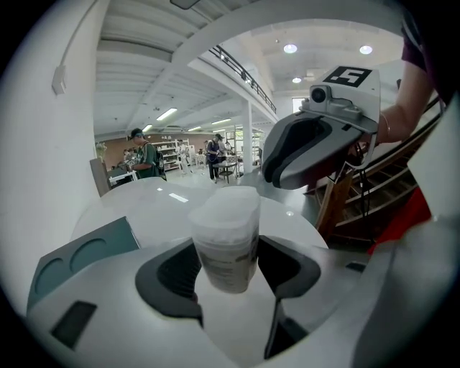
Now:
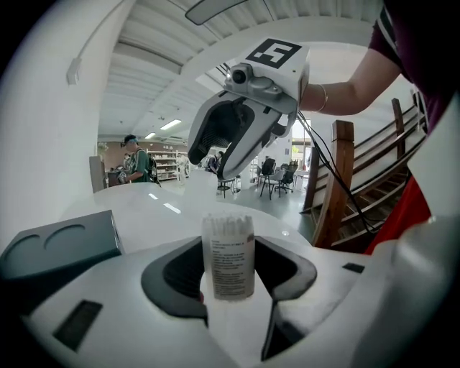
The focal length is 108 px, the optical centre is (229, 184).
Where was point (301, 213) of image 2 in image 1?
[305, 193]
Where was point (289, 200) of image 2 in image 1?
hidden
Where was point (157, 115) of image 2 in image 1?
[152, 106]
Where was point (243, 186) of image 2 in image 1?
[246, 170]
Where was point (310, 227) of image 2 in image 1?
[315, 208]
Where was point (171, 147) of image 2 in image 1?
[169, 137]
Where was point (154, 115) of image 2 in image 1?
[149, 107]
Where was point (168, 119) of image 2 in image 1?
[163, 109]
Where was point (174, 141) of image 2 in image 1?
[172, 131]
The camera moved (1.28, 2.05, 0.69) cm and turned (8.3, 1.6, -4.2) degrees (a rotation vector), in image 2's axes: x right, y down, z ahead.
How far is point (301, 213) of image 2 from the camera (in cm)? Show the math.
In image 1: (305, 193)
Lens distortion: too large to triangulate
Estimated depth ≈ 205.3 cm
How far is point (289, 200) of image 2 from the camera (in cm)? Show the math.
In image 1: hidden, so can't triangulate
Estimated depth ≈ 286.5 cm
